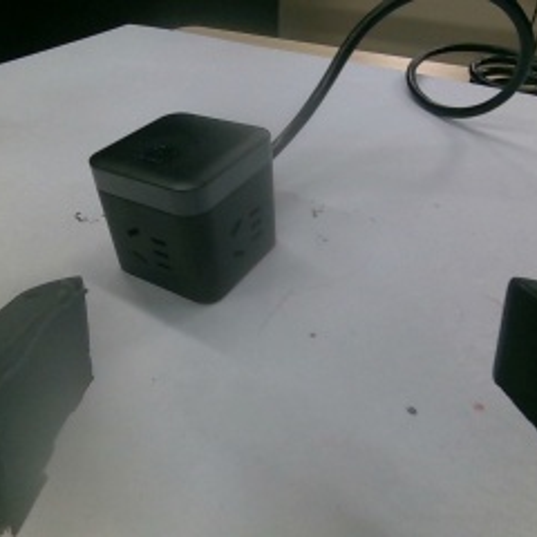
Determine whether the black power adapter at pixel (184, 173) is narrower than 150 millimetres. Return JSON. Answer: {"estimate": true}
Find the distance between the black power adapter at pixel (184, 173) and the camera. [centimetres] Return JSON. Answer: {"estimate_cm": 18.2}
